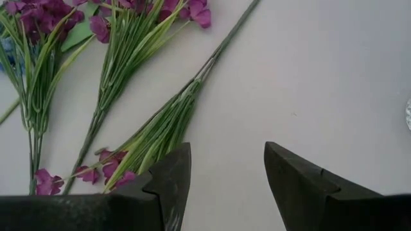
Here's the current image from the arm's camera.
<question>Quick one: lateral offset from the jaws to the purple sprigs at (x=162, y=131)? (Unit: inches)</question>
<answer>Left: 2.3 inches.</answer>
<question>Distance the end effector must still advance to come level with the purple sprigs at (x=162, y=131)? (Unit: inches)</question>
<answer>Around 3.9 inches.</answer>
